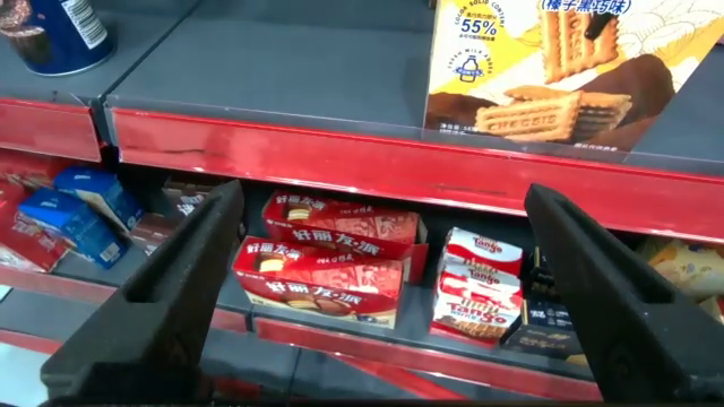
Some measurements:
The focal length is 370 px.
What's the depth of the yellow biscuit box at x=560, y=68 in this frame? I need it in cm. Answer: Roughly 17.6 centimeters from the viewpoint.
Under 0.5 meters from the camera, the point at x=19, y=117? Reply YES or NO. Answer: YES.
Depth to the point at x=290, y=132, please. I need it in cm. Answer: Somewhere near 24.6 centimeters.
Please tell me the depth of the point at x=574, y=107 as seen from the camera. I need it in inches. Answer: Maybe 7.5 inches.
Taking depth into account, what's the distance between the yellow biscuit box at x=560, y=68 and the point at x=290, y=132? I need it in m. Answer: Around 0.160 meters, point to point.
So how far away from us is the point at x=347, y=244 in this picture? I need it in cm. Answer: The camera is 56.8 centimeters from the point at x=347, y=244.
